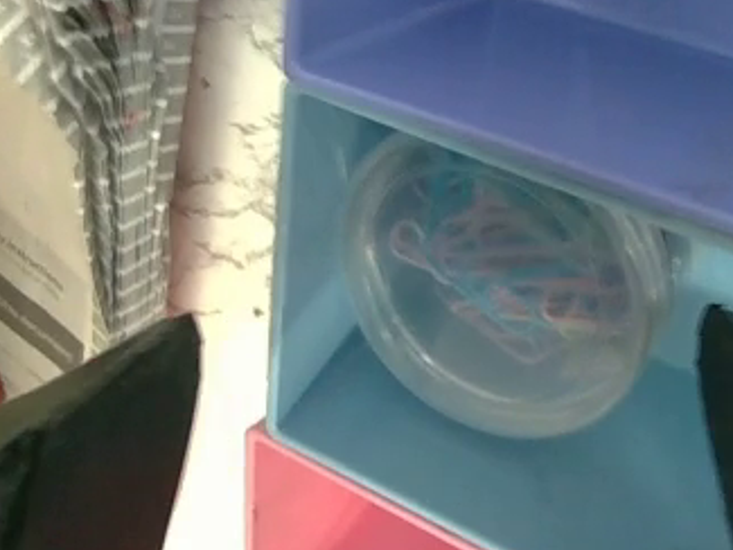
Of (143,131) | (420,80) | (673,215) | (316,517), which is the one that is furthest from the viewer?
(316,517)

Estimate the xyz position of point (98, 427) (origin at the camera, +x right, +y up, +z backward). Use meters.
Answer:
(-0.032, -0.018, -0.112)

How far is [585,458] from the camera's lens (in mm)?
171

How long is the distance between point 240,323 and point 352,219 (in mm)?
133

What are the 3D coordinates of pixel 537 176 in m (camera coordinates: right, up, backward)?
(0.023, 0.013, -0.116)

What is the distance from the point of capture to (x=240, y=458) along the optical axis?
1.044ft

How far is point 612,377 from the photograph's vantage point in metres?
0.152

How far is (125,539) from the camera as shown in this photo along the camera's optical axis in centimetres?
12.1

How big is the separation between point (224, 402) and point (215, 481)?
0.136 feet

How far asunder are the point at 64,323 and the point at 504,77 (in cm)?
16.9

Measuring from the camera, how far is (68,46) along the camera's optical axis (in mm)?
172

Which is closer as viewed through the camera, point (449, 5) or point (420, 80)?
point (420, 80)

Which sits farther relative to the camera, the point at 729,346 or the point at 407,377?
the point at 407,377

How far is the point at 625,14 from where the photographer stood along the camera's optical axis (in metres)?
0.166

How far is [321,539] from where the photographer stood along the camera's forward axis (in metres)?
0.226

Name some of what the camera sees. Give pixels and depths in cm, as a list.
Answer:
- light-blue plastic bin (625,519): 16.0 cm

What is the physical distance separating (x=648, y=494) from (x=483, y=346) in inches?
1.66

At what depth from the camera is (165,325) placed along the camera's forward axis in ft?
0.454
